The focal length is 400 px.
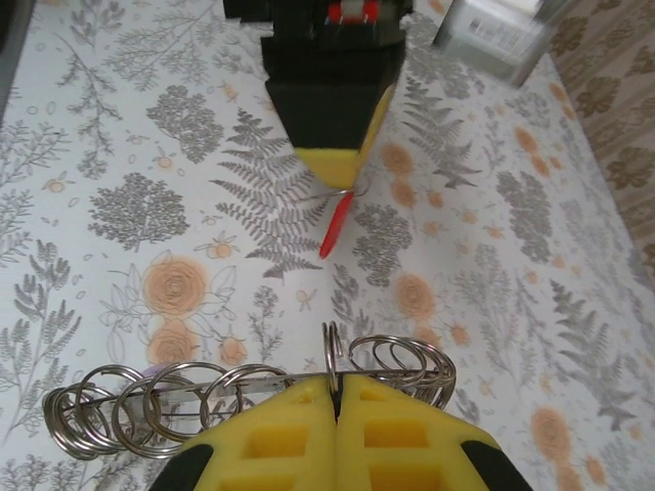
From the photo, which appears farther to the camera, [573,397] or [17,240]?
[573,397]

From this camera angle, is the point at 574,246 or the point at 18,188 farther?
the point at 574,246

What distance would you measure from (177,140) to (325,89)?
6.76 inches

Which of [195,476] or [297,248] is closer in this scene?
[195,476]

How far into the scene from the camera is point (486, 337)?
36.5cm

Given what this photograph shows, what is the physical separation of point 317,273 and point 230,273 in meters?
0.069

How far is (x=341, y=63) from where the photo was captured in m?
0.184

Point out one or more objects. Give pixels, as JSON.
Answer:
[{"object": "keyring", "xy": [251, 382]}]

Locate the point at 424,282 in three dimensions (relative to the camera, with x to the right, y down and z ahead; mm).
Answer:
(84, 34, 359)

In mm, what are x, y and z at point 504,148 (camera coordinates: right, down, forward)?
(221, -123, 505)

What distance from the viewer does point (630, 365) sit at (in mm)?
437

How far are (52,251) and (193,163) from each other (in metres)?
0.115

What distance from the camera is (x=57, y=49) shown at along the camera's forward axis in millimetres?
299

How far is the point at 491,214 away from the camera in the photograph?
0.440 metres

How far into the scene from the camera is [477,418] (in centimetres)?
32.5

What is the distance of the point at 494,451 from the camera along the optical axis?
60 mm

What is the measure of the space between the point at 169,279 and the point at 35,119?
0.145 m

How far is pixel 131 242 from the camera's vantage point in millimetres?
265
